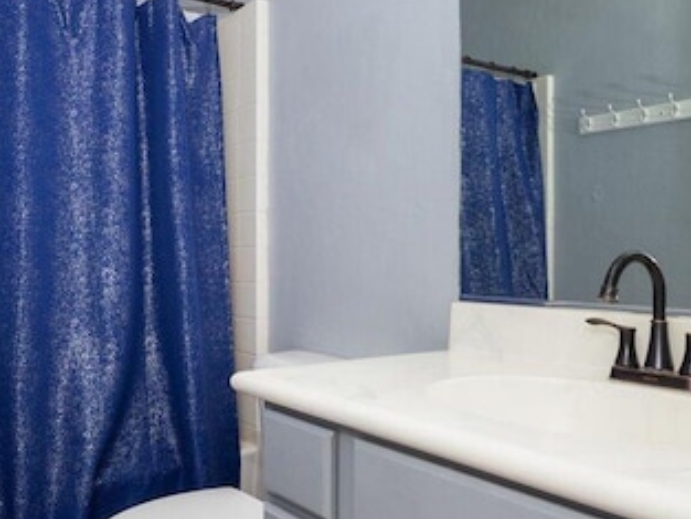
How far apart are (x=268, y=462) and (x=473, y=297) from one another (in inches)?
22.4

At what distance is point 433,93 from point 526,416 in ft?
2.37

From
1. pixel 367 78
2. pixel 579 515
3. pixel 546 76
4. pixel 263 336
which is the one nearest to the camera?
pixel 579 515

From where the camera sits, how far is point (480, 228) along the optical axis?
149 centimetres

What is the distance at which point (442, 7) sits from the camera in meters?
1.55

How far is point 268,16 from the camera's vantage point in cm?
204

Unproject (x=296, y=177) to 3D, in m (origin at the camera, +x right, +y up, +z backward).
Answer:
(-0.14, 0.22, -1.95)

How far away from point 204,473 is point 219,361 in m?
0.32

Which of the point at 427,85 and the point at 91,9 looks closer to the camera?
the point at 427,85

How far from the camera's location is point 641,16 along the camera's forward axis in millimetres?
1281

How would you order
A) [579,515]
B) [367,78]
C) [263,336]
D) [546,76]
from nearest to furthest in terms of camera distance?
[579,515] < [546,76] < [367,78] < [263,336]

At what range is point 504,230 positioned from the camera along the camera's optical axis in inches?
57.8

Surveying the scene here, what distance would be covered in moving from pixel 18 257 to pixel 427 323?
3.37 feet

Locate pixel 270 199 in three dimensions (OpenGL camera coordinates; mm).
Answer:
(-223, 173, -2060)

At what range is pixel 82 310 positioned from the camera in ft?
5.99

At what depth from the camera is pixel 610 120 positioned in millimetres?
1333

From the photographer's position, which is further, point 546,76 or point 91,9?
point 91,9

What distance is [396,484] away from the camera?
0.92 meters

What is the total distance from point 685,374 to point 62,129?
5.03 feet

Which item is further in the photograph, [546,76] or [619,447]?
[546,76]

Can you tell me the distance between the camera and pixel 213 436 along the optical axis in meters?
2.01

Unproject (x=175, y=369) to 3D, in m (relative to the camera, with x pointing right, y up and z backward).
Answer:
(-0.48, -0.31, -1.97)

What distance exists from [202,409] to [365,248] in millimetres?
678
